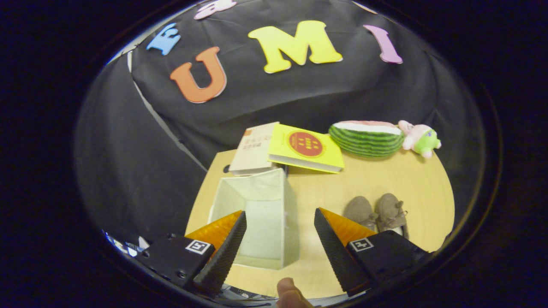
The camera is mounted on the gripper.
Looking through the camera, point (214, 107) is about 0.652 metres away.
Depth-wise, of point (272, 111) and point (325, 161), the nearer is point (325, 161).
Point (270, 122) has a depth from the camera of 0.694 metres.
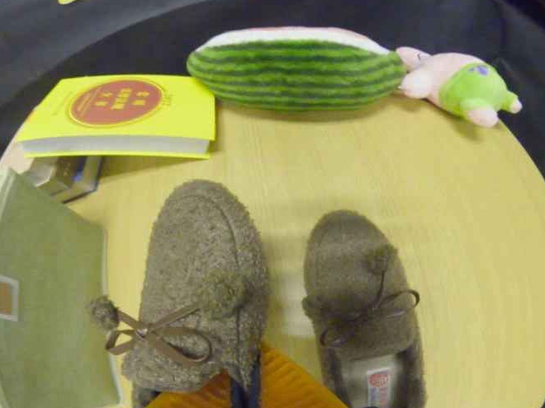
Looking through the camera, point (454, 177) is about 0.288 metres away.
Depth-wise, of point (244, 157) and point (63, 264), the nearer is point (63, 264).
Point (364, 272) has a depth from the camera of 0.180 metres.
